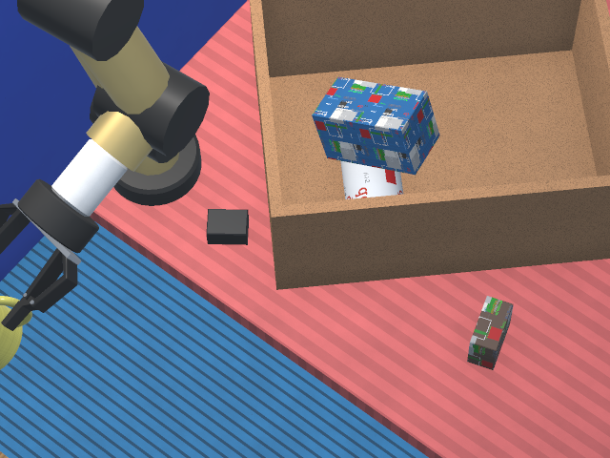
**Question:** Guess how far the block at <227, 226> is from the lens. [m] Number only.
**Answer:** 2.10

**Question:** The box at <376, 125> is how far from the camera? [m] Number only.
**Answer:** 2.00

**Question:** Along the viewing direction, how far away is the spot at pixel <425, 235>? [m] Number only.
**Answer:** 2.01

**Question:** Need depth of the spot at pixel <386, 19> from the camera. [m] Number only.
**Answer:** 2.14

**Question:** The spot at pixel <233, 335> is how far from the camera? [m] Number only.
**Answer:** 2.91

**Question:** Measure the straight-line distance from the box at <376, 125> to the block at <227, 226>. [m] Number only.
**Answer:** 0.22

